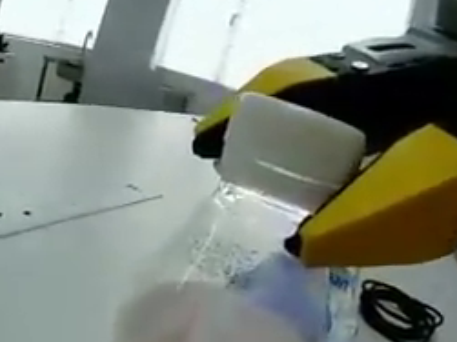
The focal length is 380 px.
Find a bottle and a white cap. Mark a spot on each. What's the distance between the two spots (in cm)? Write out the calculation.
Bottle: at (221, 331), depth ≈ 7.8 cm
White cap: at (290, 153), depth ≈ 7.8 cm
Offset in the image plane ≈ 4.0 cm
Depth offset = 7.8 - 7.8 = 0.0 cm
Total distance = √(offset in the image plane² + depth offset²) = √(4.0² + 0.0²) = 4.0 cm
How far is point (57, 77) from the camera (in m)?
2.91
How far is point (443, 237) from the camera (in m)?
0.07
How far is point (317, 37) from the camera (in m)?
2.27
